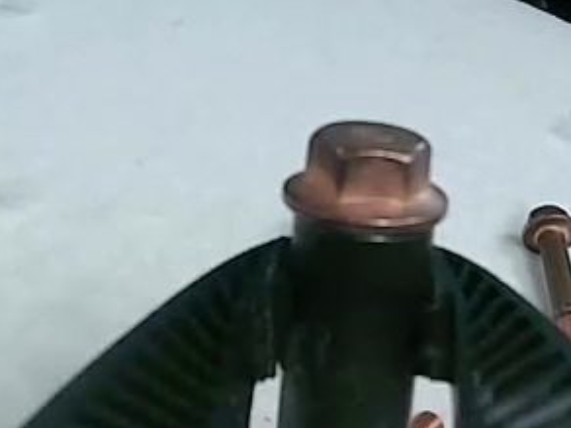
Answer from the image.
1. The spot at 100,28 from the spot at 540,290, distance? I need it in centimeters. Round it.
About 22 cm
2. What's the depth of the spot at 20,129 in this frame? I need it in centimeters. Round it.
About 34 cm
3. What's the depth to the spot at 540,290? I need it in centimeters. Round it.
About 30 cm
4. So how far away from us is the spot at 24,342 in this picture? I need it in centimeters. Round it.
About 27 cm
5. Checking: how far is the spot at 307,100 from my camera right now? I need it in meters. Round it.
About 0.37 m
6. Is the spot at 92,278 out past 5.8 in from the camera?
Yep
